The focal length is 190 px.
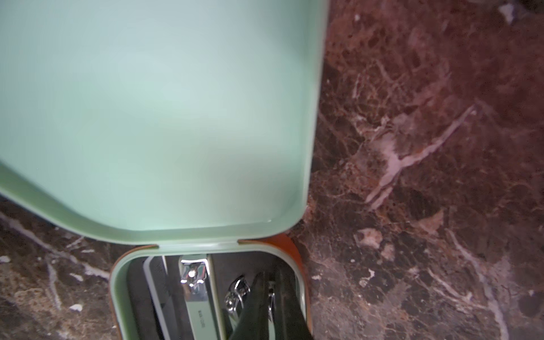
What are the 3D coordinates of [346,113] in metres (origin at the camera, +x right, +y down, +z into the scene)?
(0.041, -0.030, 0.102)

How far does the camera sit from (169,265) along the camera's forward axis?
4.04 inches

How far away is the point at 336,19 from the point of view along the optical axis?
94mm

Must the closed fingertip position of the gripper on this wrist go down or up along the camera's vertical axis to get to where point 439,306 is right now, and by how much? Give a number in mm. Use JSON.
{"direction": "down", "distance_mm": 28}

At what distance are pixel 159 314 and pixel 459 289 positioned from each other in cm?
18.4

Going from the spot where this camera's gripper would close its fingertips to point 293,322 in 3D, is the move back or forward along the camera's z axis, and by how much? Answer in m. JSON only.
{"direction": "back", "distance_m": 0.031}

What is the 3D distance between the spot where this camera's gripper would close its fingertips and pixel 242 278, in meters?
0.022

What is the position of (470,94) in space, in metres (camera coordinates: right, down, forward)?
(0.104, -0.039, 0.099)

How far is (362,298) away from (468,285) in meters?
0.065

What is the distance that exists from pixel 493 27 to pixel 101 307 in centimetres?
27.2

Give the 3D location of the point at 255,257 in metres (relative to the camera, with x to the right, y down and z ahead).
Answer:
(-0.008, 0.044, 0.108)

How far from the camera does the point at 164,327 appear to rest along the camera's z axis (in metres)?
0.114

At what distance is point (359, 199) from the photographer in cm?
11.0

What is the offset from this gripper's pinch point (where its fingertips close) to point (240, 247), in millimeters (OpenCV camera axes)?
(-15, -16, 1)

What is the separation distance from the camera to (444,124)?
0.102 metres

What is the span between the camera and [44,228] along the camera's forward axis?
0.386ft

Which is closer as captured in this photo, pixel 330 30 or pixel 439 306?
pixel 330 30

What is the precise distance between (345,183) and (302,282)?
58mm

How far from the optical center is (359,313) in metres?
0.124

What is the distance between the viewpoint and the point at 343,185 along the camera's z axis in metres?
0.109

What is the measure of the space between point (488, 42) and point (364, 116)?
2.60 inches

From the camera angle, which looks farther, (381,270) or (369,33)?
(381,270)

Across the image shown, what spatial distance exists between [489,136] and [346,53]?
8.8 cm

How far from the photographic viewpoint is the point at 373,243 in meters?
0.115

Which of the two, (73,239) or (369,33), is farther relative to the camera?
(73,239)
